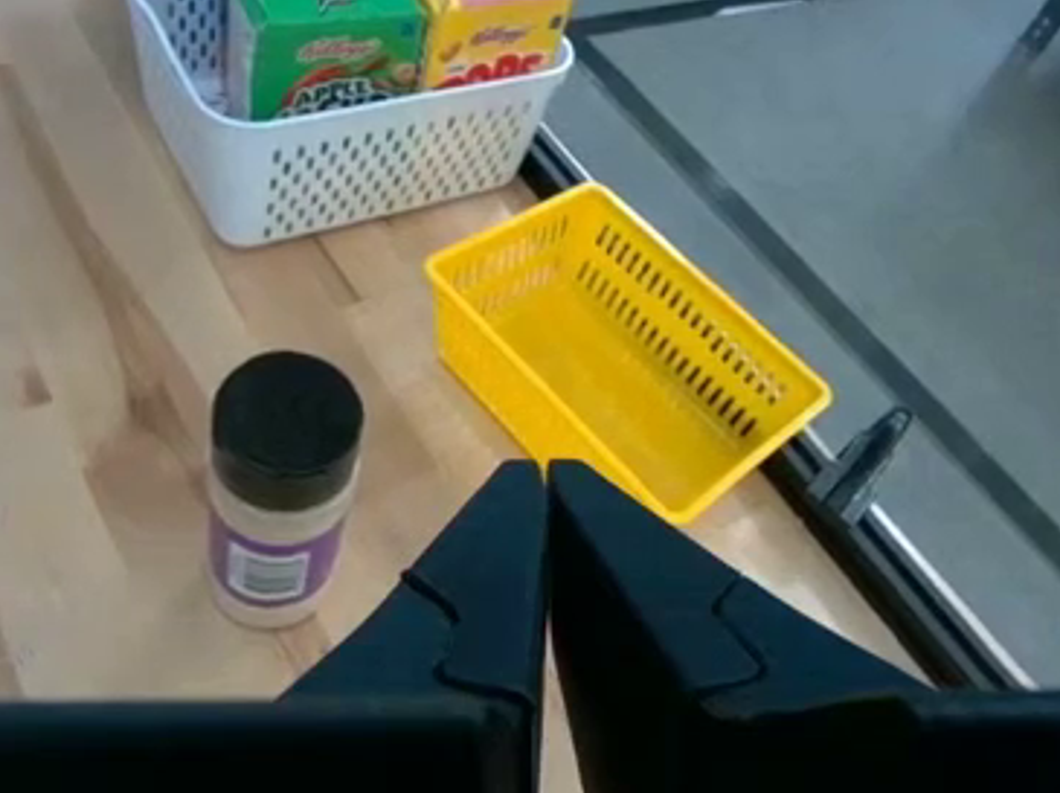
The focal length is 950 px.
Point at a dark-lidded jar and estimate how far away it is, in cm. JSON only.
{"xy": [288, 408], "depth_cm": 28.1}
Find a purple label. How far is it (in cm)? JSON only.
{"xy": [268, 573], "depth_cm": 31.8}
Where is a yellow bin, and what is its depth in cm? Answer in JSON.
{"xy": [637, 381], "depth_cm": 45.5}
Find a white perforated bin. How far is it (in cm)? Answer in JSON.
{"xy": [300, 175], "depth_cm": 42.3}
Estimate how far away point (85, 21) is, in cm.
54.0
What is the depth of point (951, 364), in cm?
176.9
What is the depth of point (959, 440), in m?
1.65
